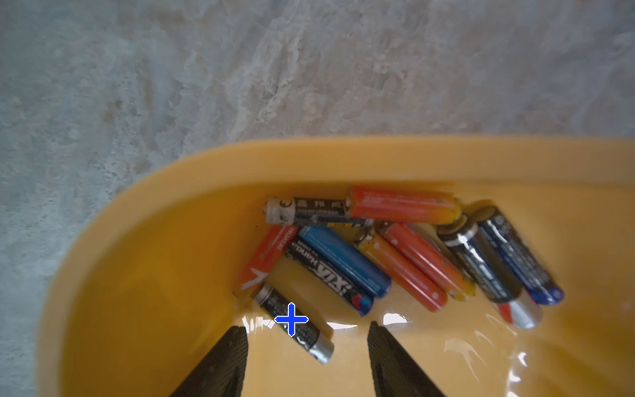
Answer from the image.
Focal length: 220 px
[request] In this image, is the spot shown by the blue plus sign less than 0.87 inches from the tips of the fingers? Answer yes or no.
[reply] yes
